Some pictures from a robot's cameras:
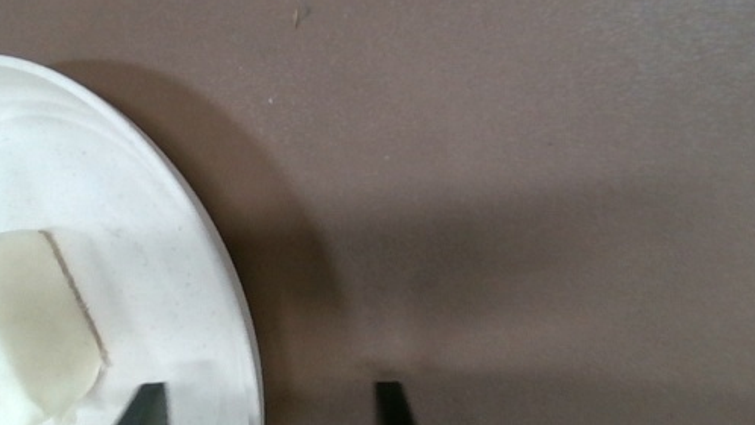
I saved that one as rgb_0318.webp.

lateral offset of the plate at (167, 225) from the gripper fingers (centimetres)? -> left 3.2
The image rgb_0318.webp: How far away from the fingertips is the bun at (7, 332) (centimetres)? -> 8.4
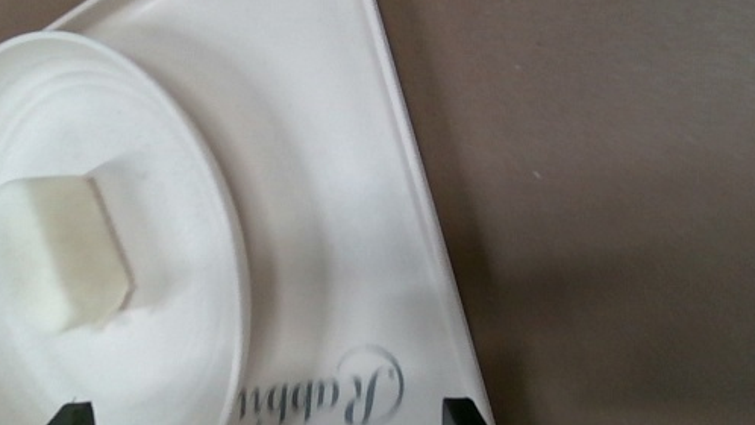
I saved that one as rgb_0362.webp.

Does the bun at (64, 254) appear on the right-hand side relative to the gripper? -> No
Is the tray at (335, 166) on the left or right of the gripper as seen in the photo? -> right
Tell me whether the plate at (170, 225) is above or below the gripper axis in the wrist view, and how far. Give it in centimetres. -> up 3.9
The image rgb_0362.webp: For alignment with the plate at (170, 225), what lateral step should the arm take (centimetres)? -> left 4.5
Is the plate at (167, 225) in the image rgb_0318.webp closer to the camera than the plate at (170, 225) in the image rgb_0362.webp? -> Yes
